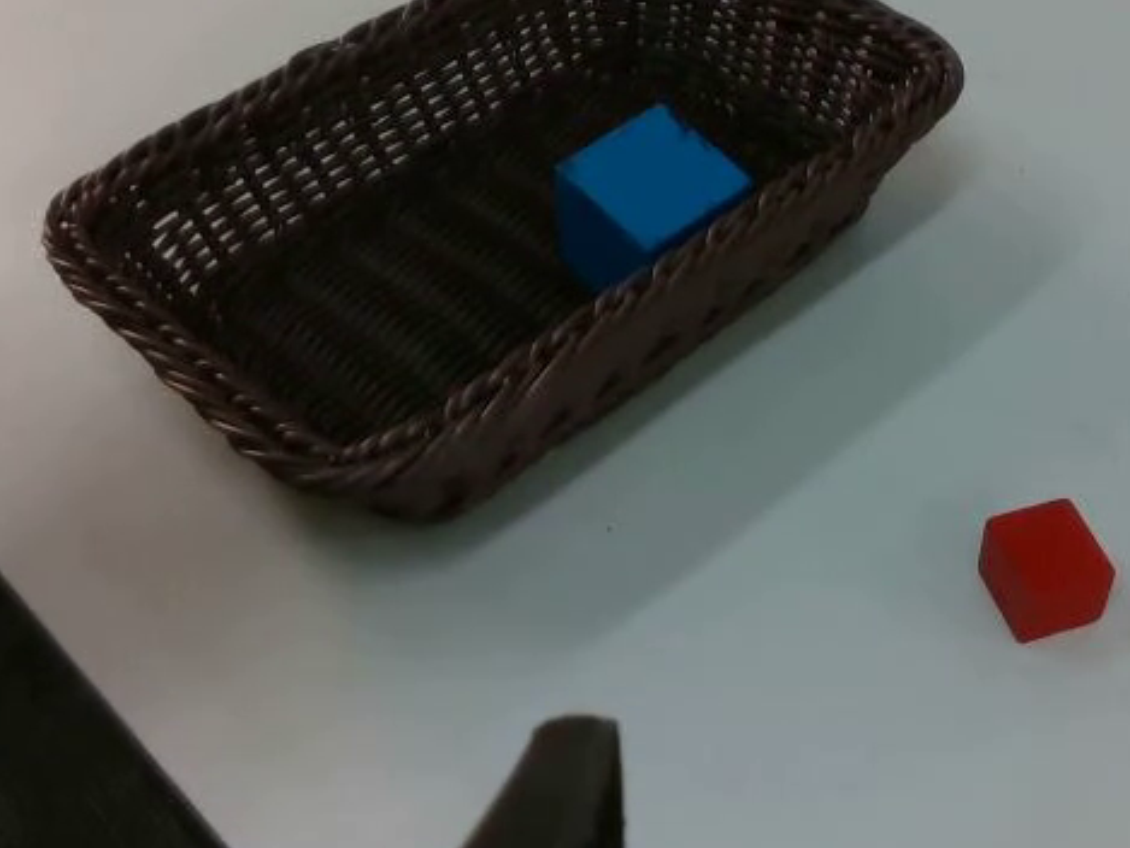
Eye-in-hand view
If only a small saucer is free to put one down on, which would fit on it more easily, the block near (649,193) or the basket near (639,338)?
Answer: the block
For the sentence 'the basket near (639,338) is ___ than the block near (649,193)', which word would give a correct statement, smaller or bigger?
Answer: bigger
